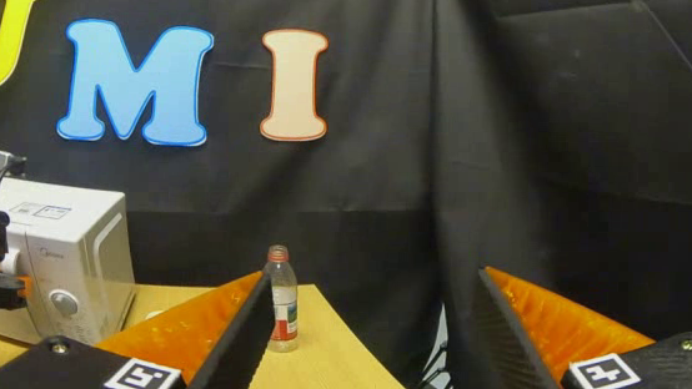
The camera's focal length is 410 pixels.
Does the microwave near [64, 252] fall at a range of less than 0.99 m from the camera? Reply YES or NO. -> YES.
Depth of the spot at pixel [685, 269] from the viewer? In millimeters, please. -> 496
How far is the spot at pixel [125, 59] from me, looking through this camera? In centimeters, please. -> 80.3
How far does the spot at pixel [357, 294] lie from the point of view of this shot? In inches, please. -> 43.1
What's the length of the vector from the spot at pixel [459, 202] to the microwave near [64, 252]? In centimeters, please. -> 80.2
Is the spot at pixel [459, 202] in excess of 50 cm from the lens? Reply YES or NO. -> YES.
